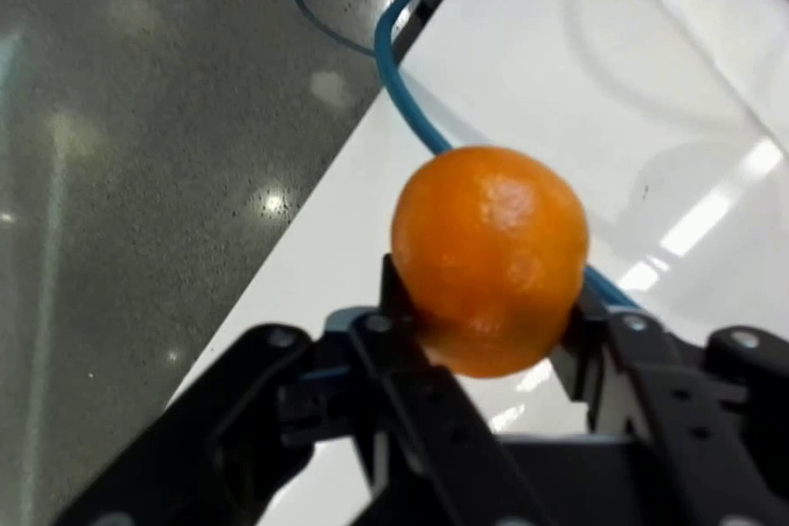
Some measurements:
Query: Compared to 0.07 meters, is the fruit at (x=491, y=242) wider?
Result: no
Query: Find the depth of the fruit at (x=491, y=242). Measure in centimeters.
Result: roughly 14.2 centimeters
